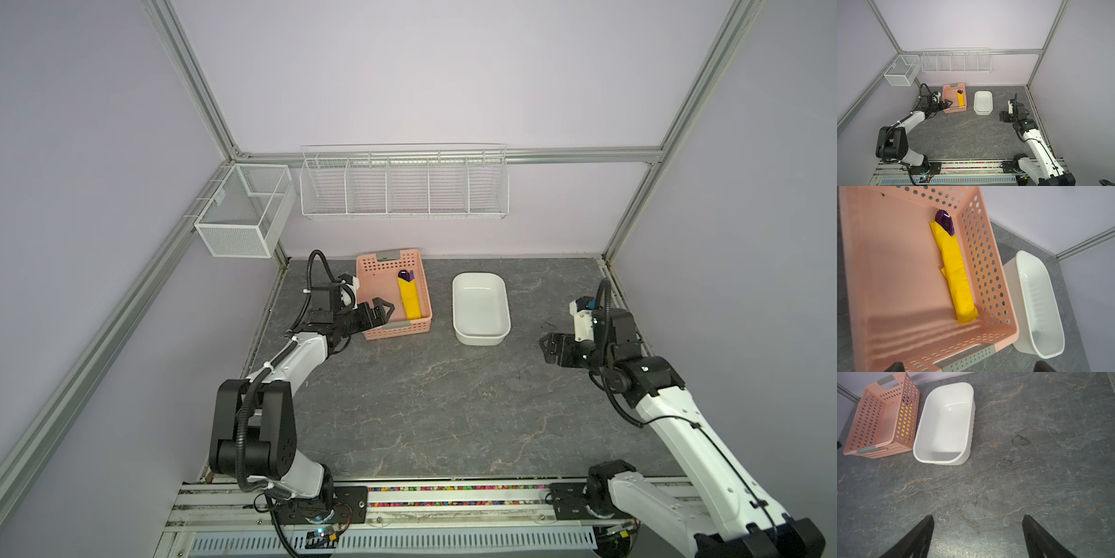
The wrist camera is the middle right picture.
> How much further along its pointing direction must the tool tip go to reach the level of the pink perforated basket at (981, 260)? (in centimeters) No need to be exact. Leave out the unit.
21
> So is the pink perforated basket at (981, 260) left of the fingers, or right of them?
right
